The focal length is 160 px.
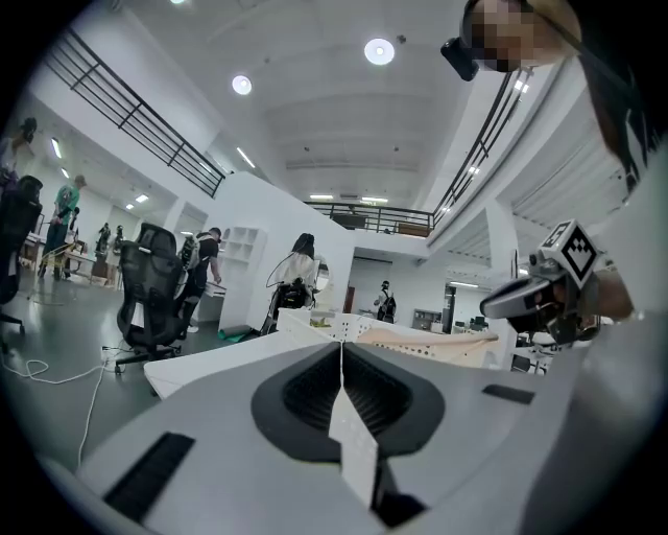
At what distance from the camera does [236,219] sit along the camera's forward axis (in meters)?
3.061

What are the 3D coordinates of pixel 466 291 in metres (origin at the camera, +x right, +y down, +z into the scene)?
(6.085, 1.167, 6.078)

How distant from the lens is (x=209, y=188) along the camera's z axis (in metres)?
3.350

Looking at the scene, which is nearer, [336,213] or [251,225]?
[251,225]

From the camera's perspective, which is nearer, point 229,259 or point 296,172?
point 229,259

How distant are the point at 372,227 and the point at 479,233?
2869 millimetres

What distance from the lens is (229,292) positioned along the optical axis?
2150 mm

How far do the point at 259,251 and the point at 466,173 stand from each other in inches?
160.39

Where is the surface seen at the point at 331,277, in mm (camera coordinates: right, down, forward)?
(-69, 180, 2473)

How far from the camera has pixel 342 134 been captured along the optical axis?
417.2 cm

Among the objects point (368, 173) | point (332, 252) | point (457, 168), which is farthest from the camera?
point (368, 173)

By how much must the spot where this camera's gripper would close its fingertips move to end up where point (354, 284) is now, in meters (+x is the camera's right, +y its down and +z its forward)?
(0.580, 0.537, 4.806)

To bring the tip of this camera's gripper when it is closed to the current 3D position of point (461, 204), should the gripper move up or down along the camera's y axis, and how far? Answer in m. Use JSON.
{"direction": "up", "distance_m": 1.002}

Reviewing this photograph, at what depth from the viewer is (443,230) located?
2782 mm

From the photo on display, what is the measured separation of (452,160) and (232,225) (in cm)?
568.3

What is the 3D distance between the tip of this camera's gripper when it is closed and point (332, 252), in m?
2.499

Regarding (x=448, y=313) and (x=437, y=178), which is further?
(x=448, y=313)

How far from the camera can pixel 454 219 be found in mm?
2329

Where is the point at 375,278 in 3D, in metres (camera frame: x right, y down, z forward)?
(1.254, 0.394, 4.897)

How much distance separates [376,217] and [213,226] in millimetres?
4467

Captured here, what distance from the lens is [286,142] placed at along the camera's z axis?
472.8 cm

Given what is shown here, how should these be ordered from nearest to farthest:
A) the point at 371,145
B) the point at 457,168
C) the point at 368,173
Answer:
the point at 457,168
the point at 371,145
the point at 368,173

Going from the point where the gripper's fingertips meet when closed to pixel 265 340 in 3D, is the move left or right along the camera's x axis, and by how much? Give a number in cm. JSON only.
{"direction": "left", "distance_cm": 30.4}

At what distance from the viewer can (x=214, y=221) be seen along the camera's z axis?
10.515ft

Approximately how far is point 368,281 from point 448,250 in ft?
8.057

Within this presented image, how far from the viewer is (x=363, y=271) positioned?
4.971 metres

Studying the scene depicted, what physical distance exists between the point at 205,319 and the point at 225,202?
9.084ft
